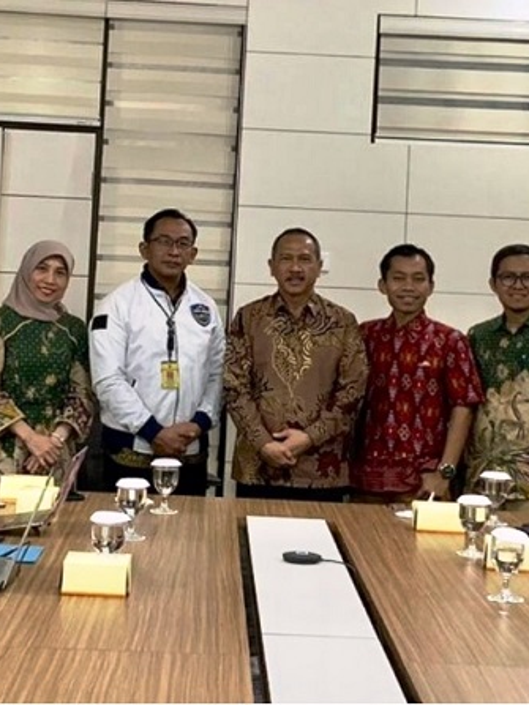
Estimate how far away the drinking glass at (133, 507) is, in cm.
277.4
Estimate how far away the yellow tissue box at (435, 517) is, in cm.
307.4
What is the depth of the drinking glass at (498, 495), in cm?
309.2
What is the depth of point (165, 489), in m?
3.07
